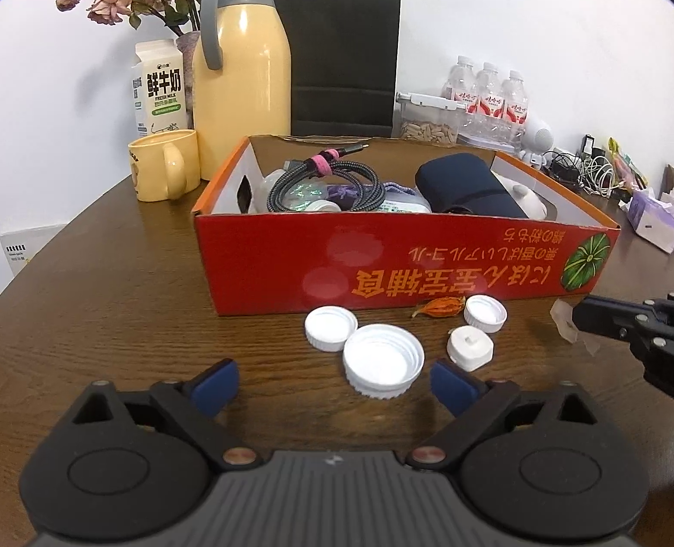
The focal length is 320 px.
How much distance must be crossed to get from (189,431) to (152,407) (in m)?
0.023

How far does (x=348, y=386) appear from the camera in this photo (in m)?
0.158

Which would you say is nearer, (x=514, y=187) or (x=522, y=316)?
(x=522, y=316)

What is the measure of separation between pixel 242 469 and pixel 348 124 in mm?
536

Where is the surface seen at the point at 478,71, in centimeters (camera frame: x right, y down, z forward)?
(30.0, -43.1, 53.7)

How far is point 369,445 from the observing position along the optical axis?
13.1 cm

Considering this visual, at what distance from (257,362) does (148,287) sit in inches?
4.61

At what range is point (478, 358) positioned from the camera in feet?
0.542

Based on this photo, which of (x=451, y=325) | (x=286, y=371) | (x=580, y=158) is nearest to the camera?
(x=286, y=371)

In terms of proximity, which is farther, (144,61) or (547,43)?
(547,43)

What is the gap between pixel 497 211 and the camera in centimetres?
22.7

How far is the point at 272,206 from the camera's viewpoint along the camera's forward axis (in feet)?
0.752

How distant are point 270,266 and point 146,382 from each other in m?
0.097

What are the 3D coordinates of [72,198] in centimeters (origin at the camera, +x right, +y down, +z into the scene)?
(-69.8, -20.5, 62.3)

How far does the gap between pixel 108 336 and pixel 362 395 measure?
6.56 inches

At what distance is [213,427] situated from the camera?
6.8cm

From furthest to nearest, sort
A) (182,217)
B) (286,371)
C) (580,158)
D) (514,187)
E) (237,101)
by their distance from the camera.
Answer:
(580,158) → (237,101) → (182,217) → (514,187) → (286,371)

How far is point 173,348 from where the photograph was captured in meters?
0.171

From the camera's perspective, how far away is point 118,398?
2.84 inches

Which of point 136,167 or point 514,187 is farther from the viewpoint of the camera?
point 136,167

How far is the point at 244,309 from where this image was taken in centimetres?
19.3

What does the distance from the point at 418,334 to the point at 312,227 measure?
91 mm

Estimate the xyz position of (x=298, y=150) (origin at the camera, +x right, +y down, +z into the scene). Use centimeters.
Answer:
(-4.4, -14.2, 35.2)
